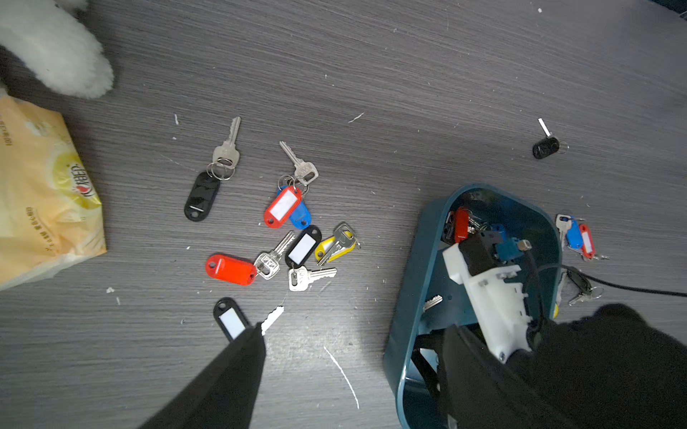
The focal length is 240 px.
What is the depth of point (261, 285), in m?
0.25
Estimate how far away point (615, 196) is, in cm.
39.5
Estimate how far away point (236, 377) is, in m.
0.08
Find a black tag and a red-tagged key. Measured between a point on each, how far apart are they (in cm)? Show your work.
Black tag: at (206, 186), depth ~ 24.0 cm
Red-tagged key: at (237, 271), depth ~ 24.2 cm
Difference across the image ~ 8.6 cm
Depth difference = 24.2 - 24.0 = 0.2 cm
Straight-line distance = sqrt(difference across the image**2 + depth difference**2) = sqrt(8.6**2 + 0.2**2) = 8.6 cm
